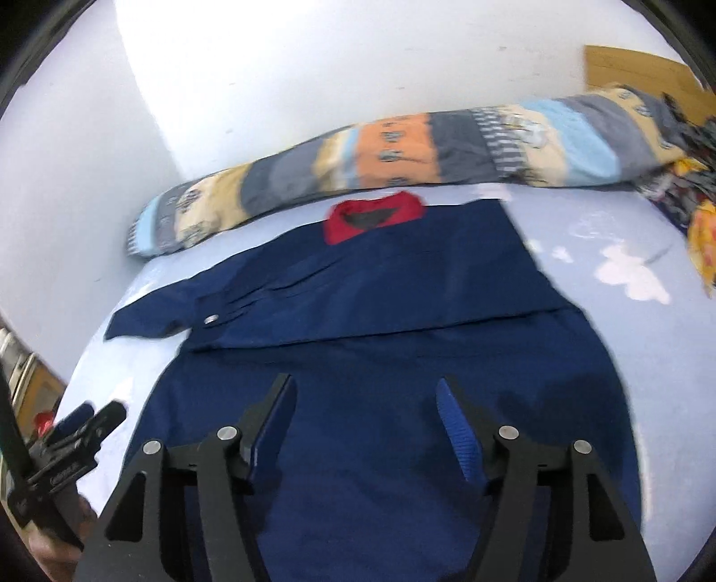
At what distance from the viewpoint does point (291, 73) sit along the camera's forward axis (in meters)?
0.758

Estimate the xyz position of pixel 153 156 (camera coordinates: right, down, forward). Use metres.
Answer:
(-0.962, -0.692, 0.847)

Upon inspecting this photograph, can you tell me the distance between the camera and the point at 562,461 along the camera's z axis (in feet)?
0.190

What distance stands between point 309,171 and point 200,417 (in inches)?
20.92

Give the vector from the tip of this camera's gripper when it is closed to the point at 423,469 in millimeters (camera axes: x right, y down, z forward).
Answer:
(47, 92, 58)

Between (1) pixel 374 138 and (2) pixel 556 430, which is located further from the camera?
(1) pixel 374 138

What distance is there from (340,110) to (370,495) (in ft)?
3.773

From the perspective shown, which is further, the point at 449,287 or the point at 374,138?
the point at 374,138

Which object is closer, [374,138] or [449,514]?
[449,514]

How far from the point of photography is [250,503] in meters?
0.195

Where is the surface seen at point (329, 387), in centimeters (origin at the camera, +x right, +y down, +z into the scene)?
(-3.3, 8.0, 26.2)

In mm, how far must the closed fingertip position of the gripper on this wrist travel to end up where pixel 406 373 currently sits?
132

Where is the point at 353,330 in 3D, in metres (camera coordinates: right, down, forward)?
(-0.010, 0.026, 0.303)

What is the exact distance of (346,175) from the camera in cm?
55.4

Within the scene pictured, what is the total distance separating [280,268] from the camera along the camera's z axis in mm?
441

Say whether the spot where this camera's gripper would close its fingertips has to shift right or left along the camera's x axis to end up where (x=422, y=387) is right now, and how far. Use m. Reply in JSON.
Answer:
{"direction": "right", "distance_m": 0.052}

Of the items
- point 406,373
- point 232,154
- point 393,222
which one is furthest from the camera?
point 232,154

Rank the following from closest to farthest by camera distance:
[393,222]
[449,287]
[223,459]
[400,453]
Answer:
[223,459] → [400,453] → [449,287] → [393,222]

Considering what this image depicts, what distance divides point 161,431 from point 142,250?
761 mm

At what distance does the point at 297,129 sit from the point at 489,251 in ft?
3.252

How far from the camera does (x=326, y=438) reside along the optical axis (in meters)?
0.227

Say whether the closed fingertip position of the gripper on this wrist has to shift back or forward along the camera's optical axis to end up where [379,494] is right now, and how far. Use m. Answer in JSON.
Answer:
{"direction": "forward", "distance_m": 0.053}

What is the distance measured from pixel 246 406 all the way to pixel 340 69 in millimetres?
1101

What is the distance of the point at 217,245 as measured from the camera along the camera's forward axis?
640 millimetres

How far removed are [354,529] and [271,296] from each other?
1.065 feet

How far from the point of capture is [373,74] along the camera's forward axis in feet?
2.468

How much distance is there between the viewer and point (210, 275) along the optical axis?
0.520 m
